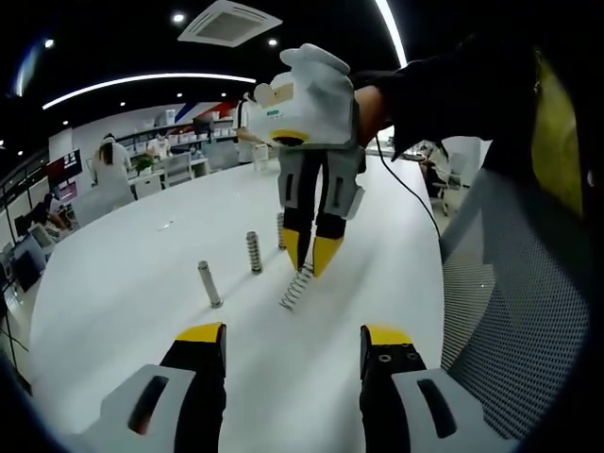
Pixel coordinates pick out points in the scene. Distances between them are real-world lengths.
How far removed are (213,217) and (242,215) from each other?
7.7cm

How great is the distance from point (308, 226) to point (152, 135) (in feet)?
18.69

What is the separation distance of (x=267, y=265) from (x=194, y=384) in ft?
0.75

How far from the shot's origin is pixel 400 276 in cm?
24.1

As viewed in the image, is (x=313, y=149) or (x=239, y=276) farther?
(x=239, y=276)

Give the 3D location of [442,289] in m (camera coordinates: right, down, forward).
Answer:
(0.190, 0.072, 0.205)

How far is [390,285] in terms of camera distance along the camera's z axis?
227 millimetres

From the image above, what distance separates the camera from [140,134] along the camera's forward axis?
3411 mm

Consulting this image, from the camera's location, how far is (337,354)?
0.502 feet

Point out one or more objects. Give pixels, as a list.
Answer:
- spring (294, 286)

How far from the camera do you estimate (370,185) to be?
67.2 centimetres

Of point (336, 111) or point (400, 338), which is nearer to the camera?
point (400, 338)

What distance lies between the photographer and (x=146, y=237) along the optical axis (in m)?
0.39

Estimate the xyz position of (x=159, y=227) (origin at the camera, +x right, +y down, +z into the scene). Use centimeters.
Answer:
(-36.1, -1.7, 43.1)

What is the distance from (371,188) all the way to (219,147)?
291.4 centimetres

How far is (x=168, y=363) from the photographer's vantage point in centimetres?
5.9

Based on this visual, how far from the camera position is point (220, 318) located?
0.19 meters

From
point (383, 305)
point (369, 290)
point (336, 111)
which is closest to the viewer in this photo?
point (336, 111)
